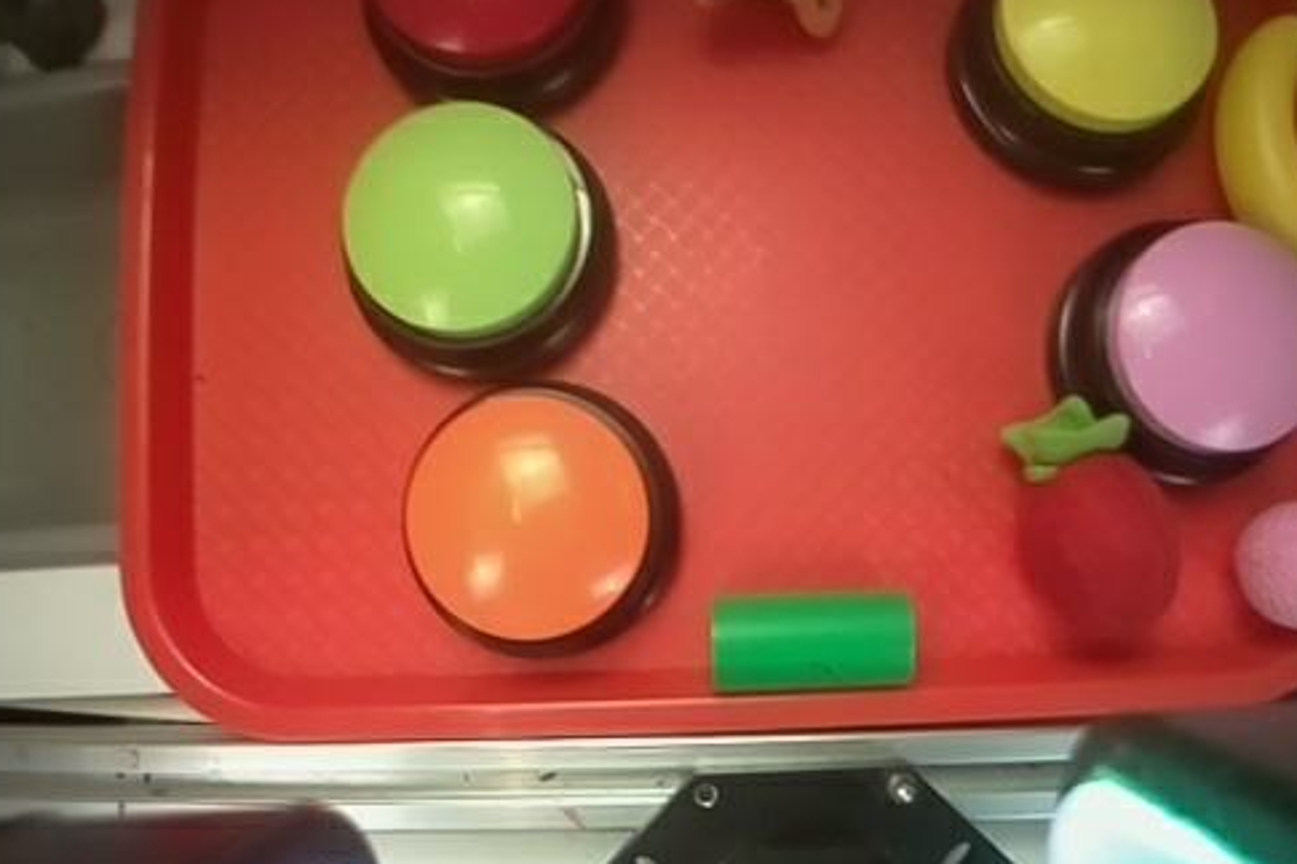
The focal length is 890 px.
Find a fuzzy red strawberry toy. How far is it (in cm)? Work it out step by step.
Location: (1095, 522)
Opposite edges: (1038, 422), (1144, 632)
Size in pixels = √((1144 - 1038)² + (632 - 422)²) = 235 px
Real size ≈ 7.1 cm
Distance from the camera = focal length · real size / size in pixels = 890 · 7.1 / 235 = 26.9 cm
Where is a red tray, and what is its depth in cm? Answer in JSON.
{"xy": [822, 330], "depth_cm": 29.4}
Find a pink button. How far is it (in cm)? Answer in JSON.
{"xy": [1220, 327], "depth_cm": 26.2}
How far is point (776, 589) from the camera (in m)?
0.291
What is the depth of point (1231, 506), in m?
0.295
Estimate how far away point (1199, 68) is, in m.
0.265
